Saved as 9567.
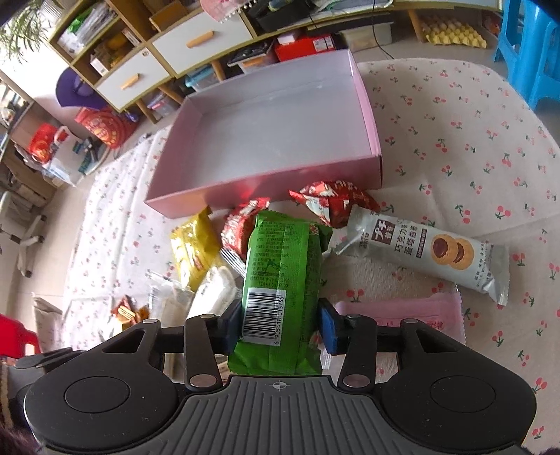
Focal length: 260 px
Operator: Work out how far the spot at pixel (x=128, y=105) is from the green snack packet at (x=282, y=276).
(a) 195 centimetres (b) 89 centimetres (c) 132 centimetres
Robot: c
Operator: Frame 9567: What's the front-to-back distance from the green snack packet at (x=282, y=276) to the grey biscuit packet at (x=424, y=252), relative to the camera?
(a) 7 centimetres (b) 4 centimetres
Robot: b
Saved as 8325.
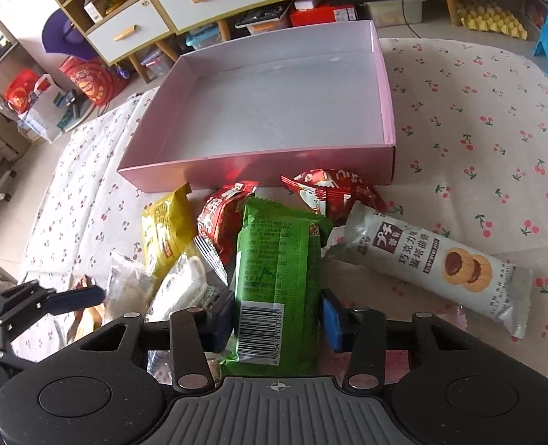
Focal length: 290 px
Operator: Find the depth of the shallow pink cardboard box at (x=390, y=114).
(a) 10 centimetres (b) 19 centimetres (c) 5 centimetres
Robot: b
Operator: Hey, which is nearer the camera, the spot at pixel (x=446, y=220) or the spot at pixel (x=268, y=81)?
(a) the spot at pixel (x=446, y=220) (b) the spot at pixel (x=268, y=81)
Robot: a
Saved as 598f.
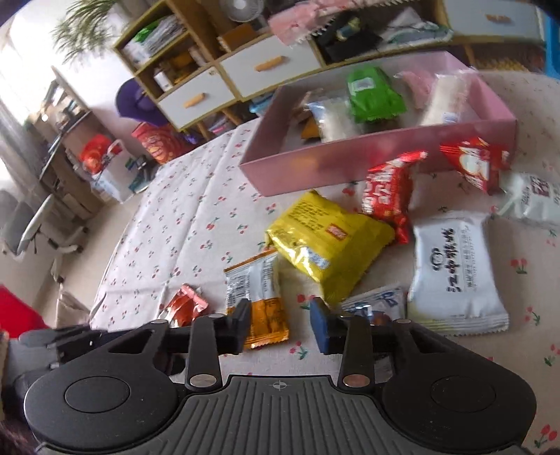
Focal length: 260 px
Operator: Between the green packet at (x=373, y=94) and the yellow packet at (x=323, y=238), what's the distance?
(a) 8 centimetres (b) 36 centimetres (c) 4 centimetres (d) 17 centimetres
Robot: d
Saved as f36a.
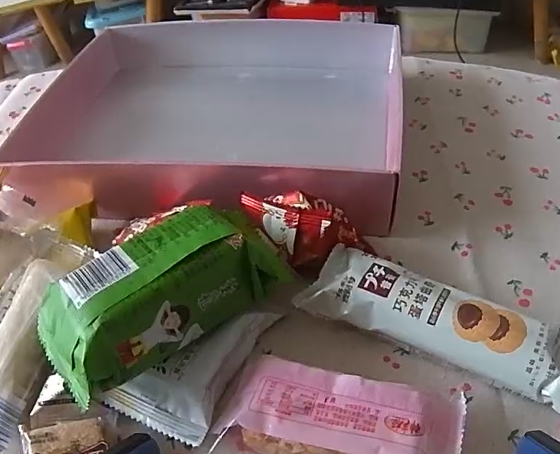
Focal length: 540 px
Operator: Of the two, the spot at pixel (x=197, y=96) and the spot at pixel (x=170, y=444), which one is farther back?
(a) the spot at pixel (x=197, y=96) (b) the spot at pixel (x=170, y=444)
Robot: a
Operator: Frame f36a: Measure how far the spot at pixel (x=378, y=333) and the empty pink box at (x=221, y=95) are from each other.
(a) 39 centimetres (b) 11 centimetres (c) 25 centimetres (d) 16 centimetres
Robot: c
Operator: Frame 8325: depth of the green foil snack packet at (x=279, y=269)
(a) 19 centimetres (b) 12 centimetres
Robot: b
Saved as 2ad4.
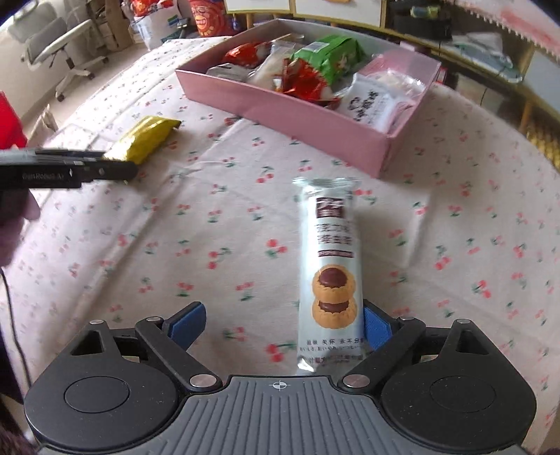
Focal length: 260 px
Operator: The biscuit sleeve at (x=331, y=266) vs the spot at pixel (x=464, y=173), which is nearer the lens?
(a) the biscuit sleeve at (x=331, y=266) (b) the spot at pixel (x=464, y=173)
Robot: a
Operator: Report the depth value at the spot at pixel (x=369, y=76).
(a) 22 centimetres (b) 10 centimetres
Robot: a
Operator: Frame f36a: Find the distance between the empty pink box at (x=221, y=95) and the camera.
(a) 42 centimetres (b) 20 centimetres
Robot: a
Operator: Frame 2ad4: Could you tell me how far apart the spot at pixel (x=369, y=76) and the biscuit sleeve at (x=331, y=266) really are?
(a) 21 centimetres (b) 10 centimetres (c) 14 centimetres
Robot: a
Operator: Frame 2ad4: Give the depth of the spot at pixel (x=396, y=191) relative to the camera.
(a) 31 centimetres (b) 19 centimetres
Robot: b
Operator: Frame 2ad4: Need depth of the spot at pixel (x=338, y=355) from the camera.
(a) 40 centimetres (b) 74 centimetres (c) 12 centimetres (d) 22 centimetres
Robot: c
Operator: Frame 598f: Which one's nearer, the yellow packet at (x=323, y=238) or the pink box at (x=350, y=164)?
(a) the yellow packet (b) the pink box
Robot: a
